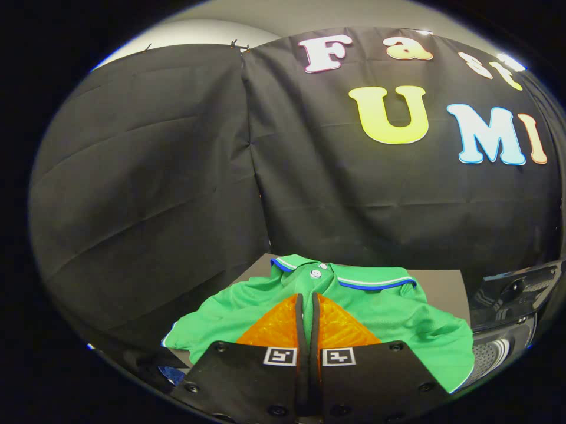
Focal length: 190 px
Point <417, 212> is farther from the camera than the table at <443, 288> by 18 inches.
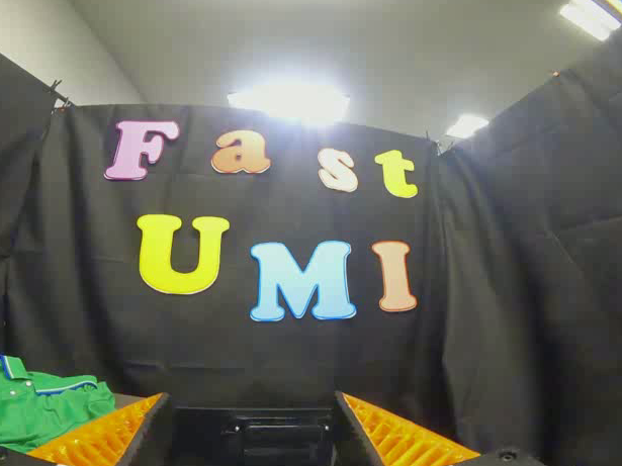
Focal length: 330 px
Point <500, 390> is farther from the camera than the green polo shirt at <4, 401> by 23 inches.
